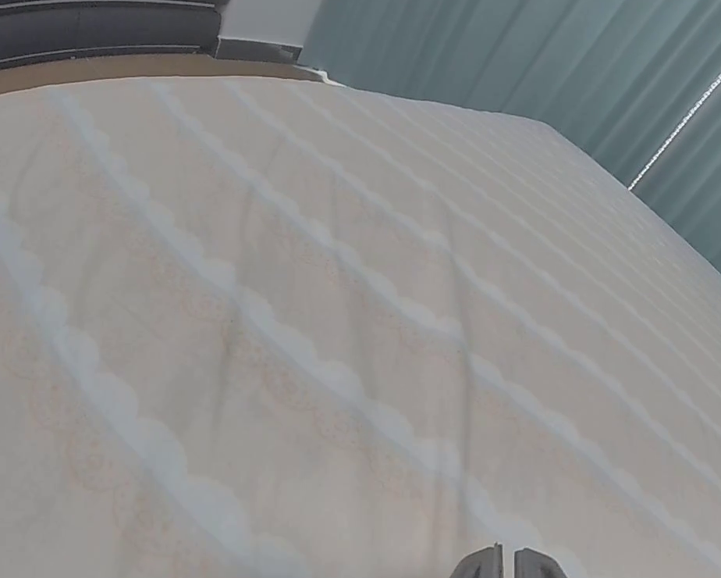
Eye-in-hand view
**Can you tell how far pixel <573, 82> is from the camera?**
127.2 cm

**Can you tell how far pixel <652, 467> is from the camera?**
20.0 cm

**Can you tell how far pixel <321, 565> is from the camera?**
12.4 cm

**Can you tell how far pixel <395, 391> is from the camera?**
19.2 cm

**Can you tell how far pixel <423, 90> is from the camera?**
170.5 cm

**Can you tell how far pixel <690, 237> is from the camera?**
109.9 cm

